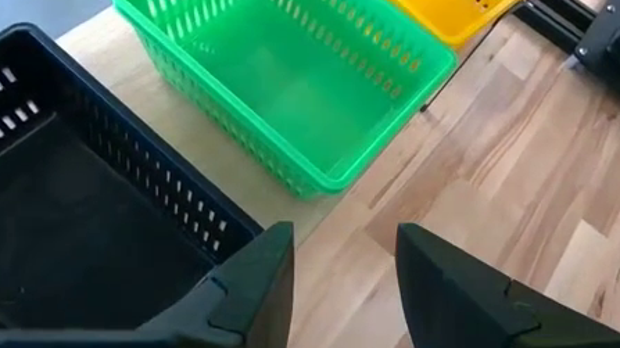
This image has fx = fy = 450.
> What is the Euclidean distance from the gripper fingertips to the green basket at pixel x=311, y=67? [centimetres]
20.4
